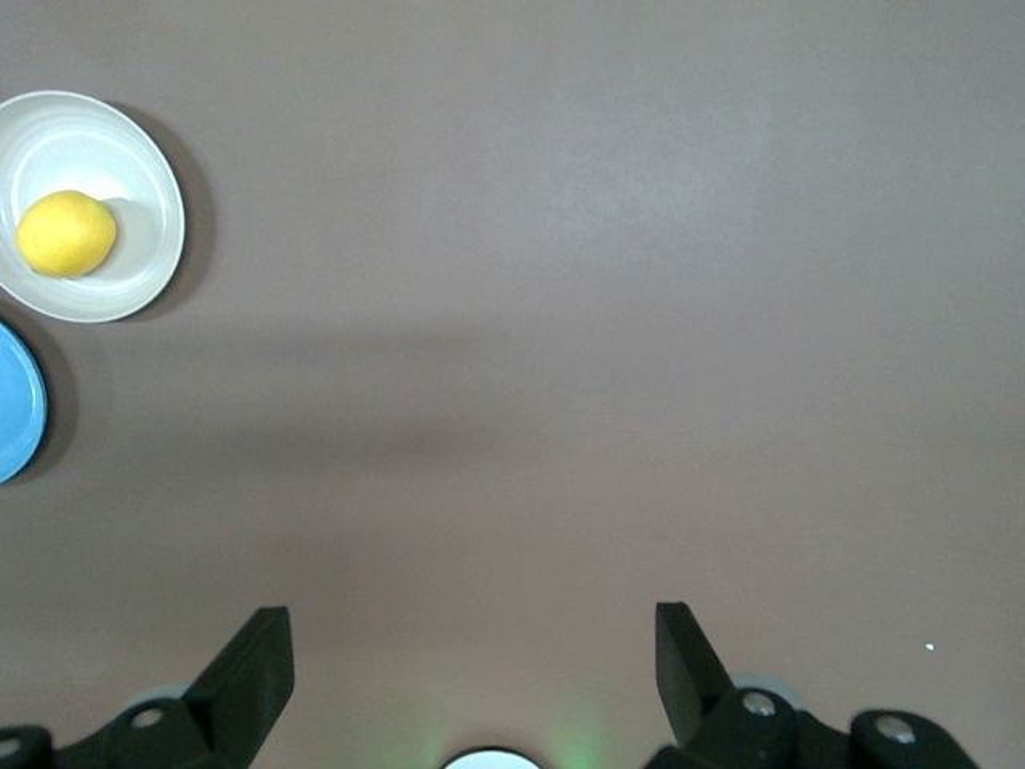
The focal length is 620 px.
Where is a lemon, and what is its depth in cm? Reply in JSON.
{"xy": [66, 233], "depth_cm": 52.0}
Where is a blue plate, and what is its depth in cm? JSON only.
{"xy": [23, 391], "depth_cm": 59.8}
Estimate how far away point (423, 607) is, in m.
0.659
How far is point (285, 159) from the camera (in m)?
0.559
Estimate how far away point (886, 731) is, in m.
0.094
